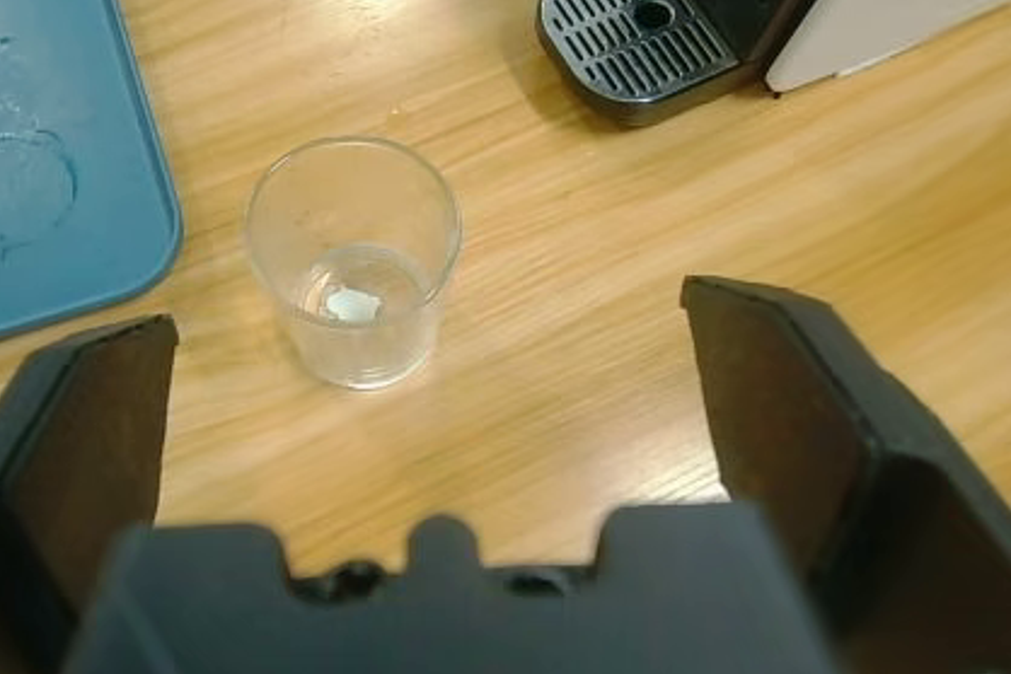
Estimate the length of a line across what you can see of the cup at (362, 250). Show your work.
Physical size ≈ 9.4 cm
Opposite edges: (308, 142), (418, 362)
Size in the image = √((418 − 308)² + (362 − 142)²) = 246 px
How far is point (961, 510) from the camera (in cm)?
7.0
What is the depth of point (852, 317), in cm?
32.5
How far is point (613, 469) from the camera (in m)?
0.30
